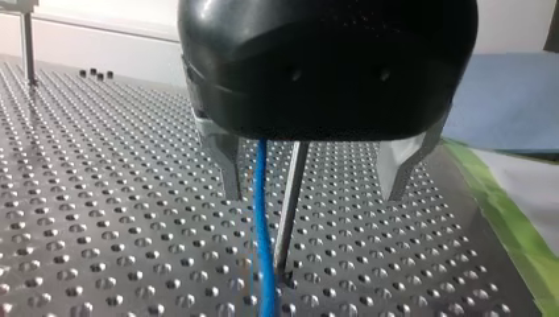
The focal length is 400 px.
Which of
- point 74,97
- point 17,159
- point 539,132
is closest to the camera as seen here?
point 17,159

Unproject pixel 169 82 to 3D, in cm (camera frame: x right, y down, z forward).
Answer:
(-32.0, -24.6, 111.9)

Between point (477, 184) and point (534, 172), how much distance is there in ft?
0.506

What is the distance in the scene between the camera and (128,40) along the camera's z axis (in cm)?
110.5

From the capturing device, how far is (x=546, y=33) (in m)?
1.100

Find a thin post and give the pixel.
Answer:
(288, 204)

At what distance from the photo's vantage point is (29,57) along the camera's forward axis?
20.52 inches

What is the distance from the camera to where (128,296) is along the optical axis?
19.0 centimetres

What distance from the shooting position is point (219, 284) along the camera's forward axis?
20.9 centimetres

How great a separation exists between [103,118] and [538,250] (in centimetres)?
43.0

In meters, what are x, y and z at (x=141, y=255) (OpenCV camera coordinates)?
(-0.078, 0.047, 0.221)

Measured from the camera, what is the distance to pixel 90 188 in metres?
0.286

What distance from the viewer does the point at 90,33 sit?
1.108m

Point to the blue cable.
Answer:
(264, 231)

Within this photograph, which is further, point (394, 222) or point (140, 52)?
point (140, 52)

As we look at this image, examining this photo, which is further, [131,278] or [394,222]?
[394,222]

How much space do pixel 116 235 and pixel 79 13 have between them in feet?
3.916

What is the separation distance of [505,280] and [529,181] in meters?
0.276

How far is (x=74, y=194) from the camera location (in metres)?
0.272
